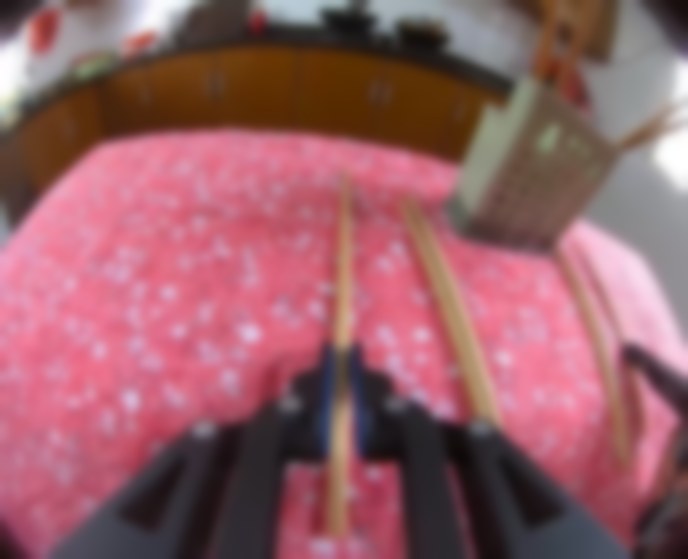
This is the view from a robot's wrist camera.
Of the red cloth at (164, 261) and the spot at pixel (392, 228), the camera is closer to the red cloth at (164, 261).
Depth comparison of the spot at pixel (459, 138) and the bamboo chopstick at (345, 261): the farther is the spot at pixel (459, 138).
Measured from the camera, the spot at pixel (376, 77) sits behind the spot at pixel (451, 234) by seventy-one centimetres.
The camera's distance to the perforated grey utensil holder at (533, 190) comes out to sixteen centimetres.
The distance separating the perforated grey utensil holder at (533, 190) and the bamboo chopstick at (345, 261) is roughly fifteen centimetres.
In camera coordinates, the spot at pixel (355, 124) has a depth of one hundred ten centimetres.
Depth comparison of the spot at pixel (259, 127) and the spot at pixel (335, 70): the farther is the spot at pixel (259, 127).
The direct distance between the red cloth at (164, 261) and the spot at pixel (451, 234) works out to twenty centimetres.
